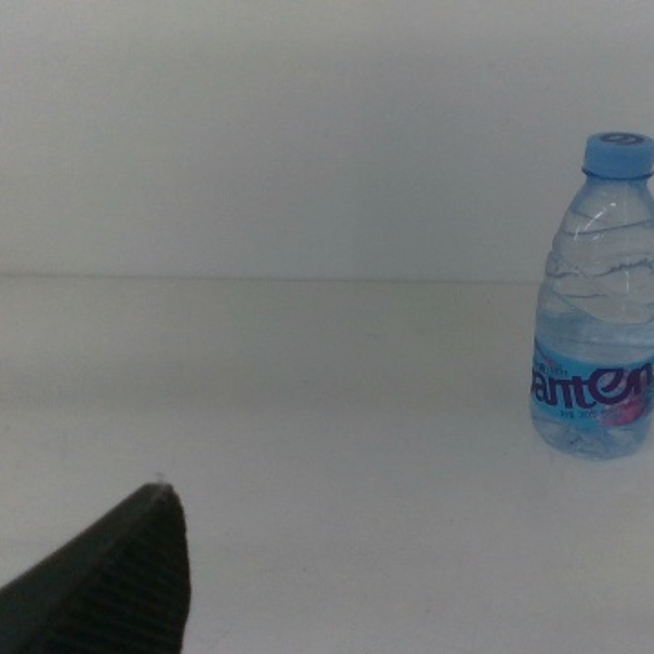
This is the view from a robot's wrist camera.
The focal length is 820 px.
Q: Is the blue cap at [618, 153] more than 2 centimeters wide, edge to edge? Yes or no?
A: yes
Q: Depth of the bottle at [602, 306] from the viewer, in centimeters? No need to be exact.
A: 41 centimeters
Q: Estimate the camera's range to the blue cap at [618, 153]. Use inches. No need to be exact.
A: 15 inches
